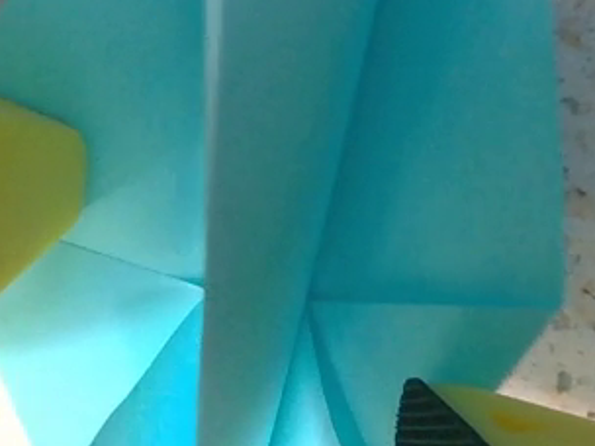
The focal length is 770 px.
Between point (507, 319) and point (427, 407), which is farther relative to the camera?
point (507, 319)

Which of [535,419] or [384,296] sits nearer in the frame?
[535,419]

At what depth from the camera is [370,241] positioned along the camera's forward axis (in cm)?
11.8

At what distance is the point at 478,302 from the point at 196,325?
0.04 meters

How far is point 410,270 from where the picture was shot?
119 mm

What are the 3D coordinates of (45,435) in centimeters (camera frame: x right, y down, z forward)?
(-4.3, 3.7, 13.1)

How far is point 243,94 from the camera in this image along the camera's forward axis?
0.351ft

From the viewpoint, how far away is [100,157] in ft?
0.38

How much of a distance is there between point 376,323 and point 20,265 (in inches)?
2.10

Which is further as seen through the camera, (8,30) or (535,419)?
(8,30)

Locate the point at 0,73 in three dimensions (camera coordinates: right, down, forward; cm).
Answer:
(-4.4, -2.2, 10.9)

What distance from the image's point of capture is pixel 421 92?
0.11m

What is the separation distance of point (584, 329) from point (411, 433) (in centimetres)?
4.1

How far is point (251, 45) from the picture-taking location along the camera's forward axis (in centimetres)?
10.5

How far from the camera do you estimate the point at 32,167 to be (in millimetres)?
100

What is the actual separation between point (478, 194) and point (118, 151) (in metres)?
0.05

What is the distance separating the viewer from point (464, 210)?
0.384 ft

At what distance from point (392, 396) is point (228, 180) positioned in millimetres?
41

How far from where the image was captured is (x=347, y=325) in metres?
0.12

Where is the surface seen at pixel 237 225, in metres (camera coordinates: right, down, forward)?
(-0.009, 0.000, 0.112)

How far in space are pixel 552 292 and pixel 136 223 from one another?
6.3cm
